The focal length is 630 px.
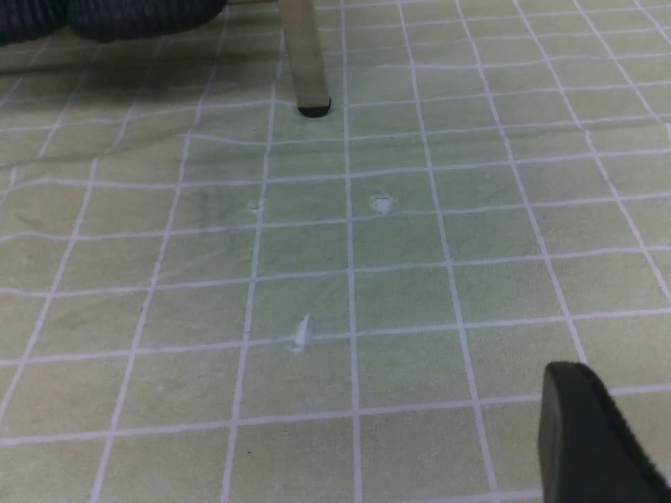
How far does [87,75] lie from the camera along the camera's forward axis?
0.498m

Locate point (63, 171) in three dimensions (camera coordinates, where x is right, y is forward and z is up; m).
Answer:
(-0.166, 0.401, 0.049)

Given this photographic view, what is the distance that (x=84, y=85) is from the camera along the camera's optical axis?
0.485 metres

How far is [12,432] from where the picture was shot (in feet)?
0.885

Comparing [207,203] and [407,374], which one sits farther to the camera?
[207,203]

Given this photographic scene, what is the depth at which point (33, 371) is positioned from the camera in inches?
11.48

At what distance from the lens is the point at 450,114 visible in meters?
0.413

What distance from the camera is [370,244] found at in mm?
329

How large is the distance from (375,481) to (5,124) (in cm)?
36.9

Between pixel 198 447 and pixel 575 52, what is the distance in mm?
381

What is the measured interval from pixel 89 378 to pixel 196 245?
0.290ft

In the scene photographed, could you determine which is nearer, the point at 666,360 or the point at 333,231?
the point at 666,360

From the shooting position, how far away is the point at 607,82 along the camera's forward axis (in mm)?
425

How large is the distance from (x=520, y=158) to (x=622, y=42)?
0.564ft

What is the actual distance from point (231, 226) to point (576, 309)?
185 mm

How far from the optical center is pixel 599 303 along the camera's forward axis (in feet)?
0.941

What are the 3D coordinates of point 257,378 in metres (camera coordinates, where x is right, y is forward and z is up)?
(-0.034, 0.276, -0.055)

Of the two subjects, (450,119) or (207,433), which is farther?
(450,119)

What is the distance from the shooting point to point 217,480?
0.244 metres

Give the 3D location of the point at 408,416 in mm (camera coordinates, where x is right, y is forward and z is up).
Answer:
(30, 255, -67)
